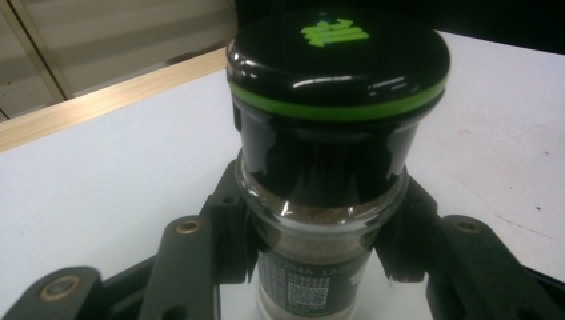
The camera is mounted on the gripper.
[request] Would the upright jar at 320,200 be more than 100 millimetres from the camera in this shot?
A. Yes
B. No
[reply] B
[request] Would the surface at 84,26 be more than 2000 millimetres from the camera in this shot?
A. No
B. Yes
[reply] A
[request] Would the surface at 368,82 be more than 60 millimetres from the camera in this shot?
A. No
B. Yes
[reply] A
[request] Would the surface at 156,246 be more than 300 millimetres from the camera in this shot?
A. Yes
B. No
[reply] B
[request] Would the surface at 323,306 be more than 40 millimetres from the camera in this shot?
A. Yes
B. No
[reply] A
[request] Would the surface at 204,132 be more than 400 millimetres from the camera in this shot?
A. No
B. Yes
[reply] A
